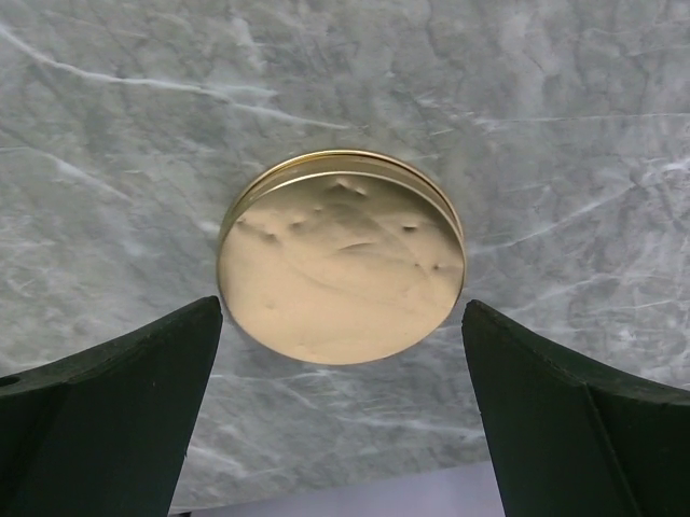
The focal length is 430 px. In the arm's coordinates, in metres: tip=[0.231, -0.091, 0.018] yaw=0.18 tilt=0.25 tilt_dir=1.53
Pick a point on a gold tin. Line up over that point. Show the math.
Gold tin: pixel (341, 250)
Going straight down, the gripper lands at: (338, 309)
Gap right in the image ≈ 0.002 m
Gap up in the image ≈ 0.027 m
Image right, in the arm's axes = (cos(yaw), sin(yaw)) = (cos(0.18), sin(0.18)) = (0.984, 0.179)
Image up, in the arm's axes = (-sin(yaw), cos(yaw)) = (-0.179, 0.984)
Move = gap right × image right + gap up × image up = 0.002 × (0.984, 0.179) + 0.027 × (-0.179, 0.984) = (-0.003, 0.027) m
Target = tip + move = (0.231, -0.091) + (-0.003, 0.027) = (0.228, -0.064) m
Distance to move = √((-0.003)² + 0.027²) = 0.027 m
Already lined up (within 0.02 m)? 0.027 ≥ 0.02, so no
